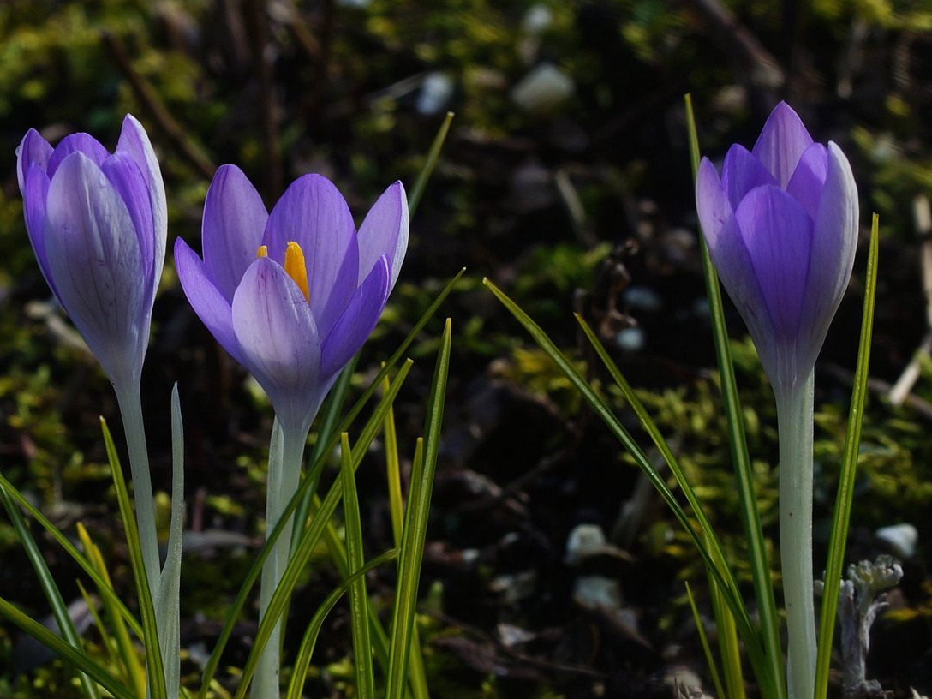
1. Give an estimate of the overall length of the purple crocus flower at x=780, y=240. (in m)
0.04 m
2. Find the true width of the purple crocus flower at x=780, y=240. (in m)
0.02 m
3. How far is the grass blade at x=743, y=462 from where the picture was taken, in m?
0.25 m
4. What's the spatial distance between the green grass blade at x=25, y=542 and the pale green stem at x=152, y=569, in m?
0.03 m
